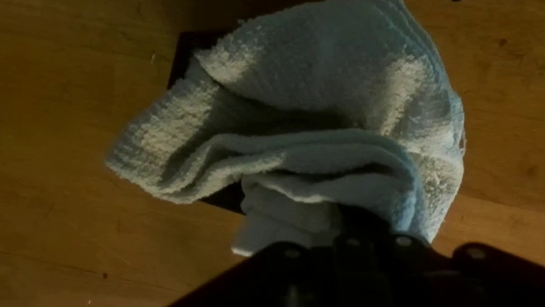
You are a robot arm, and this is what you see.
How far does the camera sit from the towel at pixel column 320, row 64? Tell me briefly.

19.2 cm.

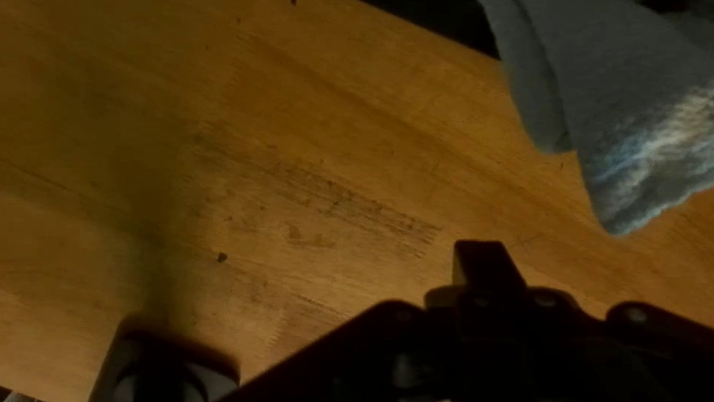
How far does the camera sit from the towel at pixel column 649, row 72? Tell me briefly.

11.5 cm.

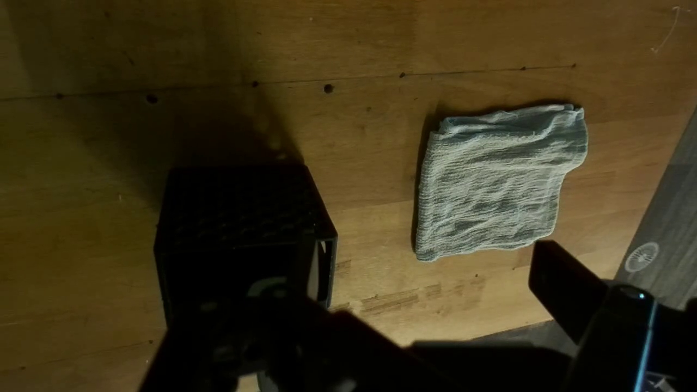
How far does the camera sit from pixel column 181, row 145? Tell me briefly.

38.0 cm.

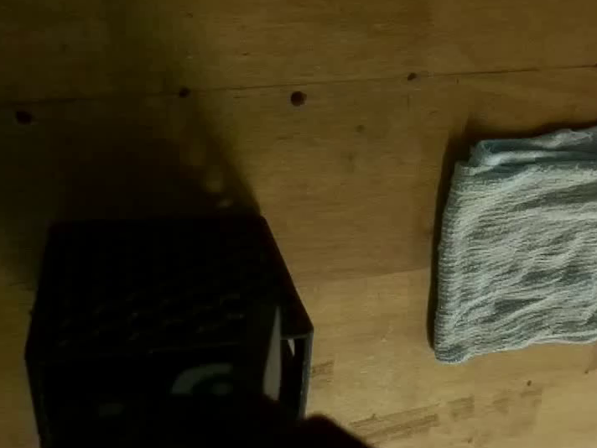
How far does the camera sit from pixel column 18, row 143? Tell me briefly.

36.5 cm.

